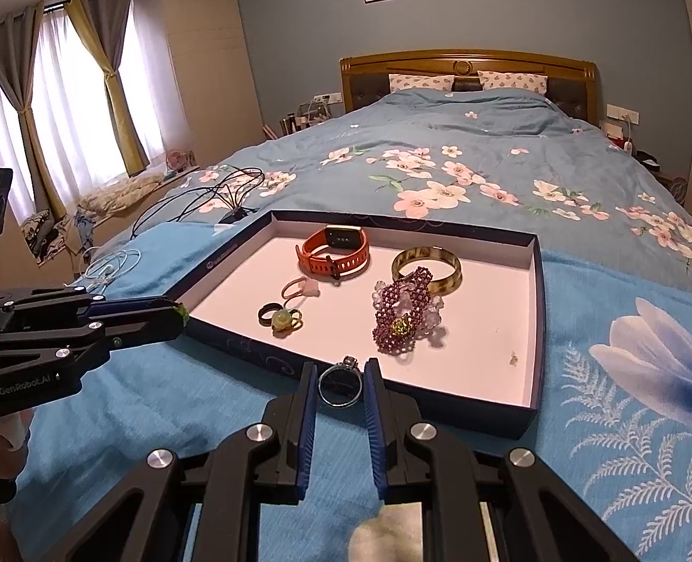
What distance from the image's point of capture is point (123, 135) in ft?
6.149

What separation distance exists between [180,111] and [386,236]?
2.480 meters

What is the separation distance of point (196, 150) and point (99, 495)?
2600 millimetres

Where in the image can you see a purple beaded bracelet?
(403, 312)

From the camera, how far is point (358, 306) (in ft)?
0.854

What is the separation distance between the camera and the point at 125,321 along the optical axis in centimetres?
14.1

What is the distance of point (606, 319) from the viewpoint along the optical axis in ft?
0.652

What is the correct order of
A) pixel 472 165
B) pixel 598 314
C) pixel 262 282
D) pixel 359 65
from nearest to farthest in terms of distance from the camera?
pixel 598 314
pixel 262 282
pixel 472 165
pixel 359 65

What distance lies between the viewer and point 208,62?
6.683ft

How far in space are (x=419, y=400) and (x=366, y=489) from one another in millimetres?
55

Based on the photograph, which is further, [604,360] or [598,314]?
[598,314]

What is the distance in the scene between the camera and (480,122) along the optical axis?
129.7 centimetres

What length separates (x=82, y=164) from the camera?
169.6cm

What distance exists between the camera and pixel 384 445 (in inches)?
2.93

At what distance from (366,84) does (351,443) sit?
2389mm

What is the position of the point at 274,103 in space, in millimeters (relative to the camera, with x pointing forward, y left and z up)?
(2575, 635, 1605)

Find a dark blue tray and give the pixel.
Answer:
(538, 328)

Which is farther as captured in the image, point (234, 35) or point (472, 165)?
point (234, 35)

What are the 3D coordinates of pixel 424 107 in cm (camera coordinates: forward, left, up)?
(157.2, -43.5, 95.9)

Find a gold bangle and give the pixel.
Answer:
(447, 285)

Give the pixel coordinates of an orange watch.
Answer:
[335, 251]

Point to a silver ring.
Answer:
(339,385)
